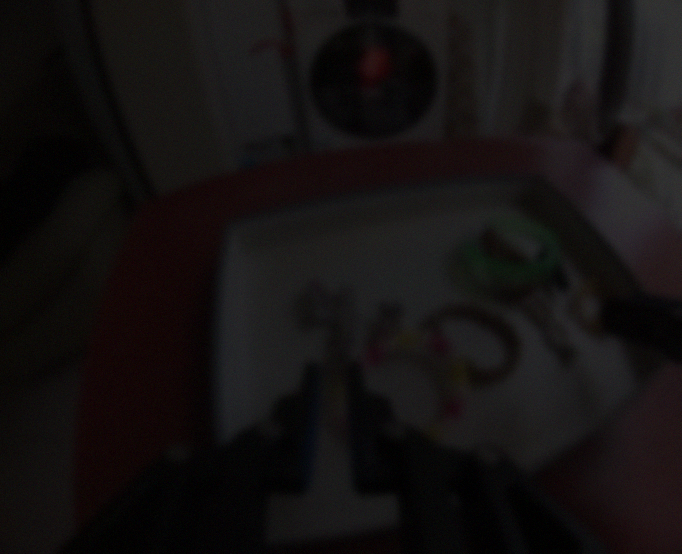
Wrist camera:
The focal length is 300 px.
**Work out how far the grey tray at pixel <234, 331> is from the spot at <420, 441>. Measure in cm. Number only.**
13.9

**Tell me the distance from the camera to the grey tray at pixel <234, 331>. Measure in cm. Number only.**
17.8

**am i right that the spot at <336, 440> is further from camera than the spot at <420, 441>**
yes

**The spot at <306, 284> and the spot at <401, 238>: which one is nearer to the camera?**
spot at <306, 284>

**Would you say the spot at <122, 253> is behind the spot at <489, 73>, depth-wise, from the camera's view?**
no

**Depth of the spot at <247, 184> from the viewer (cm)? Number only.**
32.6

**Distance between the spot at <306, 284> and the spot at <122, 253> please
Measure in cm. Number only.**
23.7

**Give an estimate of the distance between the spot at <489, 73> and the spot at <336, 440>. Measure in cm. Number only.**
157.9

